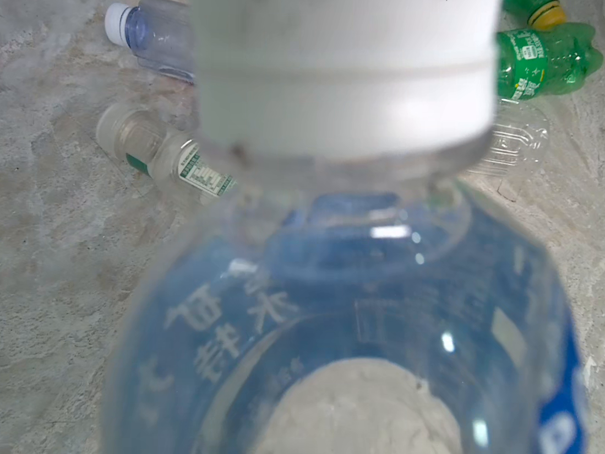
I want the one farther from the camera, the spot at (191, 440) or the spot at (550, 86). the spot at (550, 86)
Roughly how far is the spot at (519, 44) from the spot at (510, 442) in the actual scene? 28.2 cm
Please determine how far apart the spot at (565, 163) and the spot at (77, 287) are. 43.0 cm
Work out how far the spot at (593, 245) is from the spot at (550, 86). 14.2 cm
